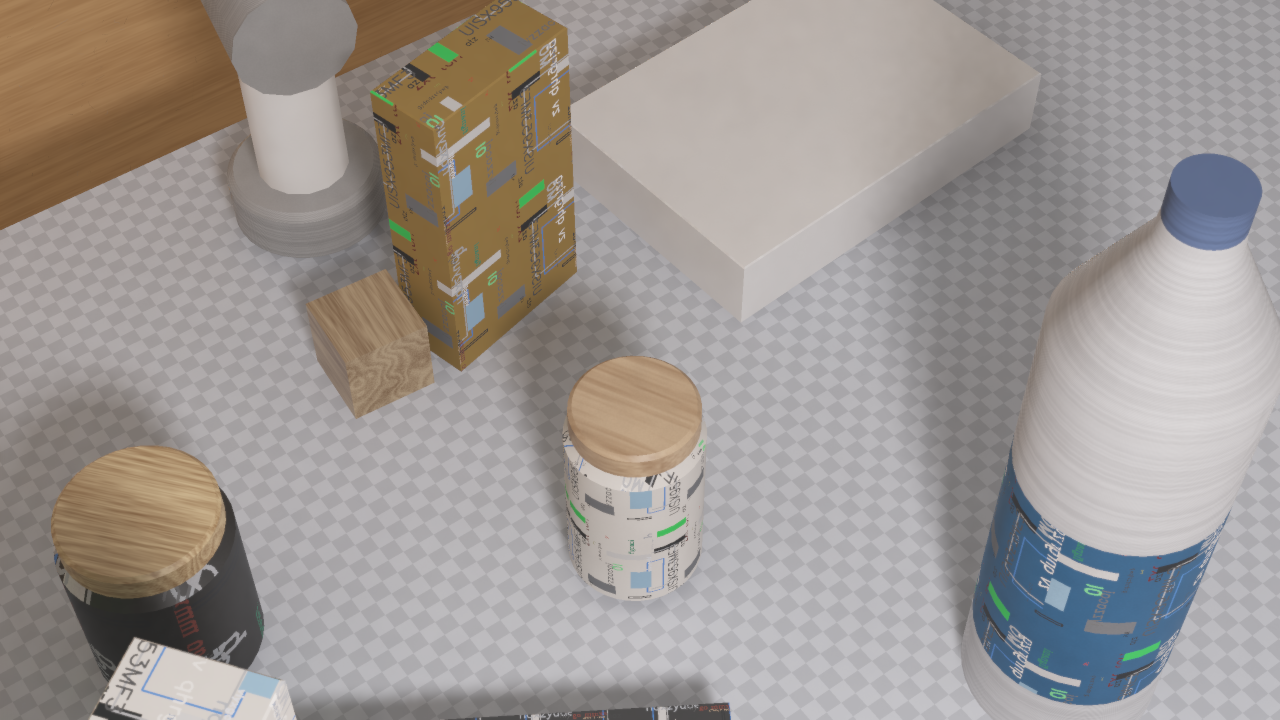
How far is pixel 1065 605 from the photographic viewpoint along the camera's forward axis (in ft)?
2.490

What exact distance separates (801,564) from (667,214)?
0.685ft

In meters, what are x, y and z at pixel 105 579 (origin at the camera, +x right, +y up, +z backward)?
(-0.219, -0.090, -0.775)

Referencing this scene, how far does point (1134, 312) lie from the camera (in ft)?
2.146

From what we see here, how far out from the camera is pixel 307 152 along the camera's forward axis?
0.990 m

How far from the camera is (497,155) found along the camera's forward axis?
35.38 inches

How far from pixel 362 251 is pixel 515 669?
0.907 ft

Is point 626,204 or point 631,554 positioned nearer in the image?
point 631,554

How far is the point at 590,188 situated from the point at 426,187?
0.617 feet

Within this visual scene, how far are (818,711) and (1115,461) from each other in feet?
0.751

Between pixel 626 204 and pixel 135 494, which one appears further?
pixel 626 204

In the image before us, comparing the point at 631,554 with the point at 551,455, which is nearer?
the point at 631,554

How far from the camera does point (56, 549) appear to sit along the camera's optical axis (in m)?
0.786

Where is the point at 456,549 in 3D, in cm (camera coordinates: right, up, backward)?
(-8.8, -9.1, -90.9)

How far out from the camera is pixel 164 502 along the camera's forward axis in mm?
798

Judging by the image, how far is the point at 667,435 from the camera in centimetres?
81.1

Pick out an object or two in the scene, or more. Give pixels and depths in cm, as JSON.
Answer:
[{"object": "box", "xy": [794, 135], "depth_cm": 102.8}]

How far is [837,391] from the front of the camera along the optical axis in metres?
0.971
